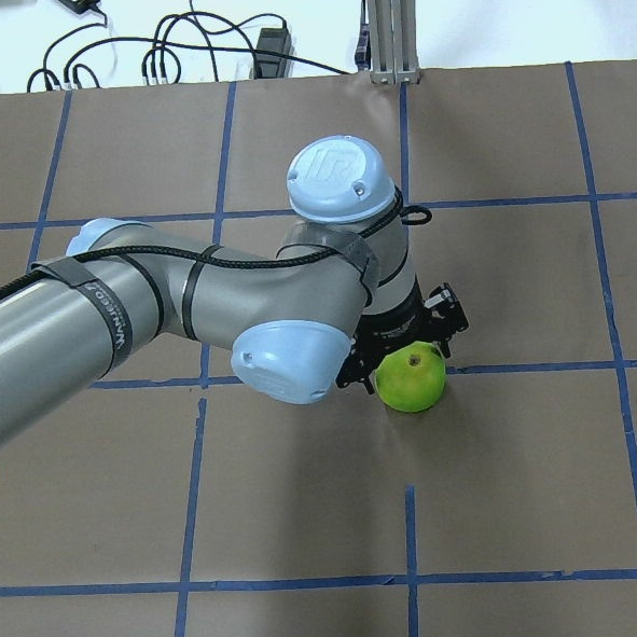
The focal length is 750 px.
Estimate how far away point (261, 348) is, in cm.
50.5
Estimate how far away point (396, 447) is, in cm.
84.6
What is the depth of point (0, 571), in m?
0.811
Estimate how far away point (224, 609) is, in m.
0.781
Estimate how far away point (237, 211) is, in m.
0.992
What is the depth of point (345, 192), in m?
0.526
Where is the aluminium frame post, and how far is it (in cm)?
(392, 30), 98.6 cm
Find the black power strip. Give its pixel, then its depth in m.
(272, 39), 1.196 m
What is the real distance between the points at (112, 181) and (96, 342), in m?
0.646
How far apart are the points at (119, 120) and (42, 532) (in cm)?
59.8
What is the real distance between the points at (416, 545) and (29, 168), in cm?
74.8
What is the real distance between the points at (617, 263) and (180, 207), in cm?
57.0
